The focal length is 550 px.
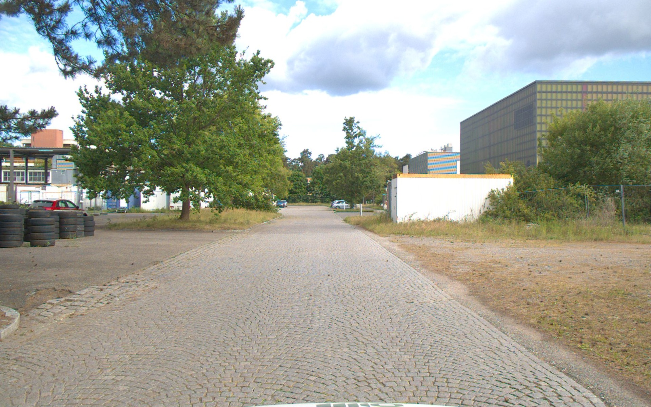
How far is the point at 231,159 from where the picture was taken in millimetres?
27121

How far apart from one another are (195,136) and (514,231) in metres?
16.6

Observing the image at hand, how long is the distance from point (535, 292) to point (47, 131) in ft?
33.7

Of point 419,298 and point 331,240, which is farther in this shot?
point 331,240

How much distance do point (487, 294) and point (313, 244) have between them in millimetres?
10728

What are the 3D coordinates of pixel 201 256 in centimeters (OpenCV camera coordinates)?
(-367, 152, 1558)

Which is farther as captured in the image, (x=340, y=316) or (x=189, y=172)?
(x=189, y=172)

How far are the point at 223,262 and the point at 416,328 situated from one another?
8.20m

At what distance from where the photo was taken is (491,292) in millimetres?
9294

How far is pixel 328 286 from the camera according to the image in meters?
9.87

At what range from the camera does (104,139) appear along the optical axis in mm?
24656

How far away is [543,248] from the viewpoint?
17383 millimetres

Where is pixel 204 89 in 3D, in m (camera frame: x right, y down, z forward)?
(-7.14, -5.97, 31.08)

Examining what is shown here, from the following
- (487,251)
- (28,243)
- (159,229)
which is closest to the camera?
(487,251)

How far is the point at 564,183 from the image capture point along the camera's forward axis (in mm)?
29805

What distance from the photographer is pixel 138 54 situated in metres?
9.33

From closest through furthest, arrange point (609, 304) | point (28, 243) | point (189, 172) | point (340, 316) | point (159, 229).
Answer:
point (340, 316) → point (609, 304) → point (28, 243) → point (189, 172) → point (159, 229)

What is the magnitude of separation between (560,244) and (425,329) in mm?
13869

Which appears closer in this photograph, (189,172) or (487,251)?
(487,251)

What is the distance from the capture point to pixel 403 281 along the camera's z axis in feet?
33.9

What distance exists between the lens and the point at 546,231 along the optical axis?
22988 millimetres

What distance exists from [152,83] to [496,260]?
19549 mm

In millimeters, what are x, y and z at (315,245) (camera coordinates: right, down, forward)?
(-527, 1474, 18882)
